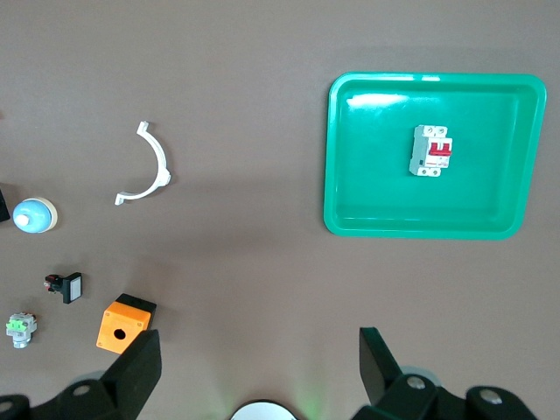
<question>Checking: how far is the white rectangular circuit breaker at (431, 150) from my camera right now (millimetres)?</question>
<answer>Around 493 millimetres</answer>
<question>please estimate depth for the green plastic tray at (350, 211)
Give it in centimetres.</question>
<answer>Around 59.1 centimetres</answer>
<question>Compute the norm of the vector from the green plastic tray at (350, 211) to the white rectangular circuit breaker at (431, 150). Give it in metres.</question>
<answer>Around 0.165 metres</answer>
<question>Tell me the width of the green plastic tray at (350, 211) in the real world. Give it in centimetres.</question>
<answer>Around 33.1 centimetres</answer>
